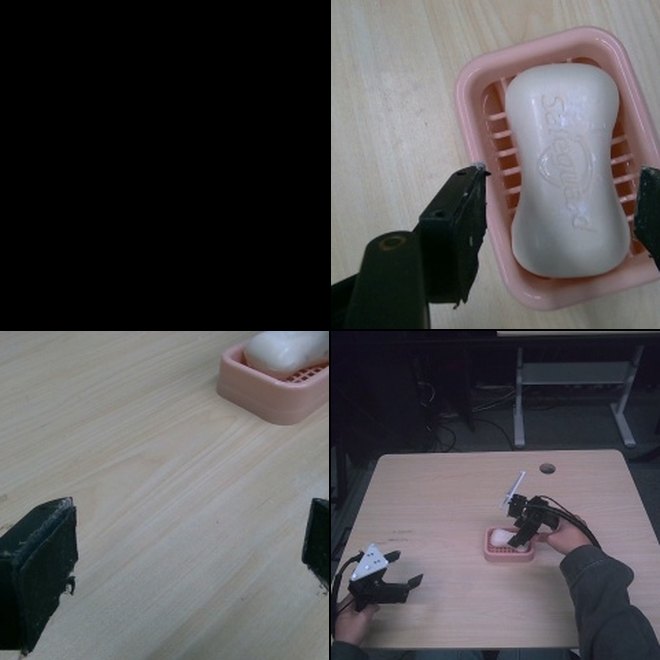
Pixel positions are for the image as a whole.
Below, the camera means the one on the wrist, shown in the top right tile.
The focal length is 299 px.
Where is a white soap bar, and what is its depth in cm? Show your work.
Location: (570, 170)
Endpoints: (562, 63), (572, 277)
Size in pixels = √((572 − 562)² + (277 − 63)²) = 214 px
Actual size ≈ 9.1 cm
Depth = focal length × actual size ÷ size in pixels = 299 × 9.1 ÷ 214 = 12.7 cm
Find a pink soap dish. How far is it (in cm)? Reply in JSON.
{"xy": [475, 88], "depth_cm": 14.1}
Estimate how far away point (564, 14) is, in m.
0.175
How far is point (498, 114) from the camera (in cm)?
14.4
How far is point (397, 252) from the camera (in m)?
0.062
